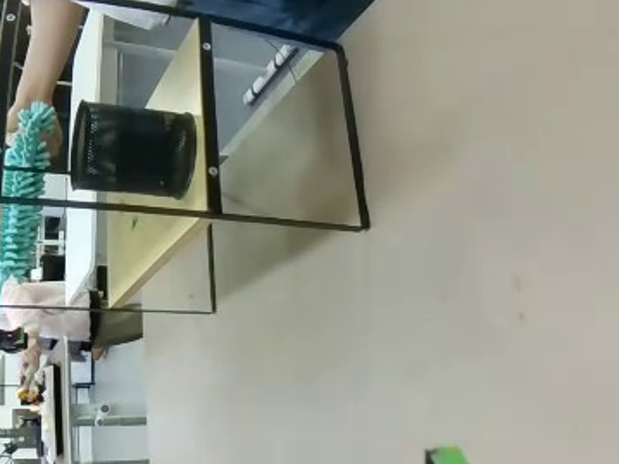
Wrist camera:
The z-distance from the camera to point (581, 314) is 36.9 cm.
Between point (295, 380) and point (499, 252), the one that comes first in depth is point (499, 252).
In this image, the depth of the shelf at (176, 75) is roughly 60.4 cm.
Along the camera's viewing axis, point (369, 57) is 59.6 cm out.
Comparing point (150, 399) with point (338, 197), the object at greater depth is point (150, 399).
